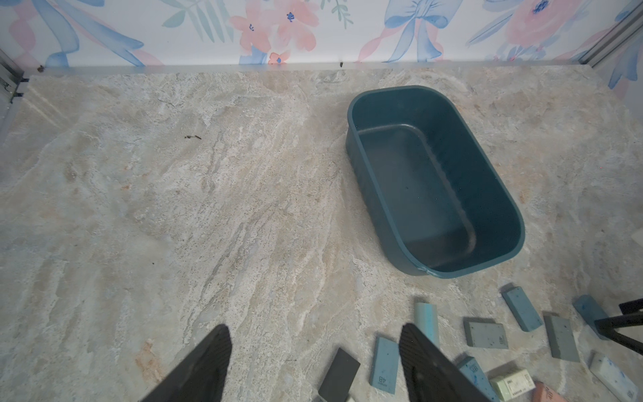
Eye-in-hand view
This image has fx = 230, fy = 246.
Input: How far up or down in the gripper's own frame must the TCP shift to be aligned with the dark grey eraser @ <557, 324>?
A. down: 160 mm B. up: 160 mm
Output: A
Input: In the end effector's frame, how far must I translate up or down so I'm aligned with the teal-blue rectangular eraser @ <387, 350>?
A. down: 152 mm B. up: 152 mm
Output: A
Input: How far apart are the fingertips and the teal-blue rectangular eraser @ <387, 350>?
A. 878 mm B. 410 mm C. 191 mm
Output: C
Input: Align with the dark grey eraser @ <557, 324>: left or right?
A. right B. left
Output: A
